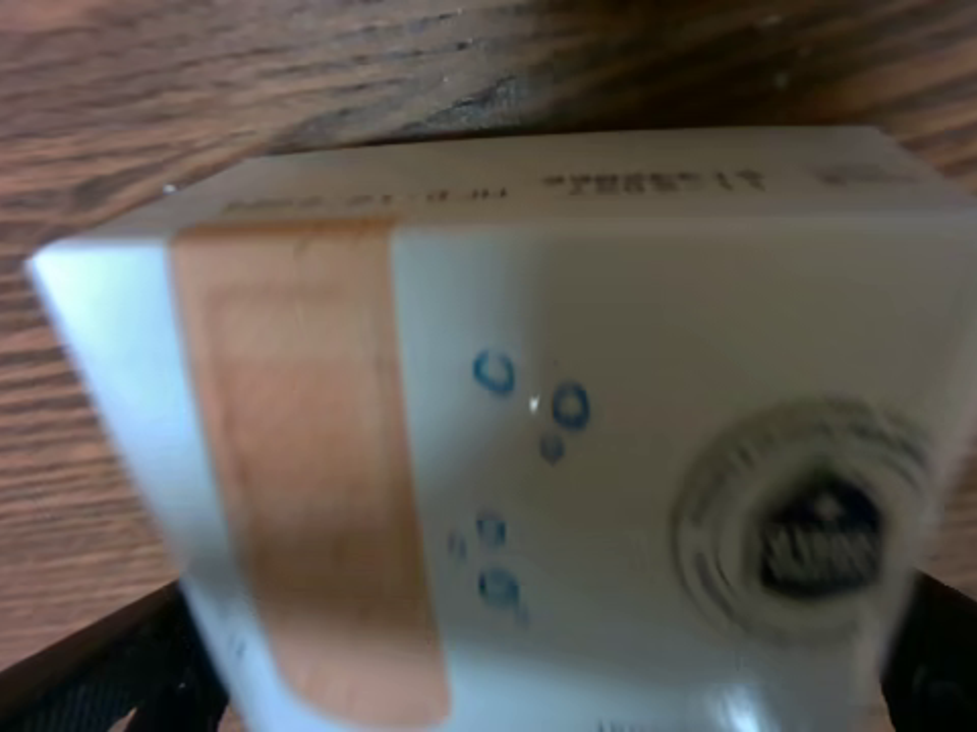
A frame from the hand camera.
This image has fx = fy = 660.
In the end effector frame, the vertical misalignment between the approach axis and the box at (554, 387) is 5 cm up.
